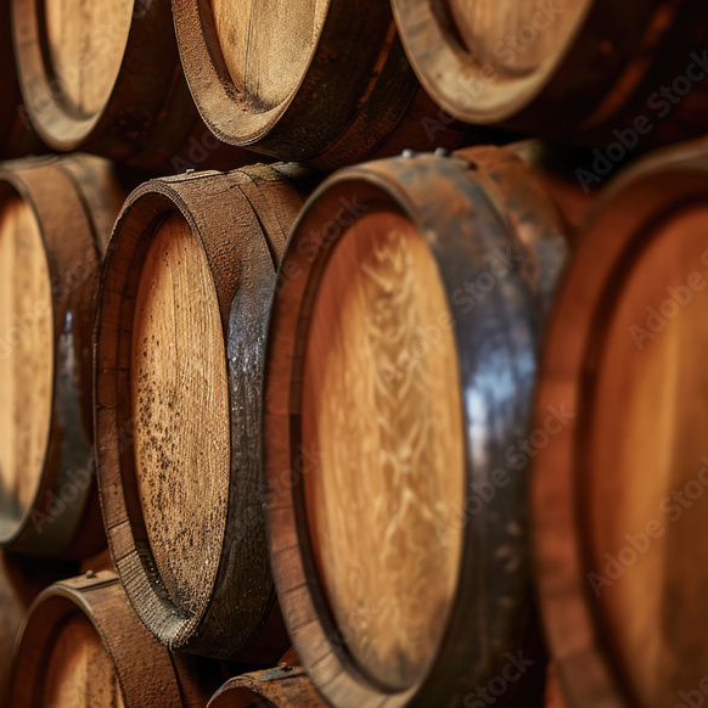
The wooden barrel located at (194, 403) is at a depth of 6.8 ft.
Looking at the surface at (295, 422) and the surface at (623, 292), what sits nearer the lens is the surface at (623, 292).
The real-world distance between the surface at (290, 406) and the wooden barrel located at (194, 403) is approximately 0.9 ft.
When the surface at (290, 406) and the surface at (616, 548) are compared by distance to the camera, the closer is the surface at (616, 548).
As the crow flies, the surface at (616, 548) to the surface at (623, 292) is 0.7 ft.
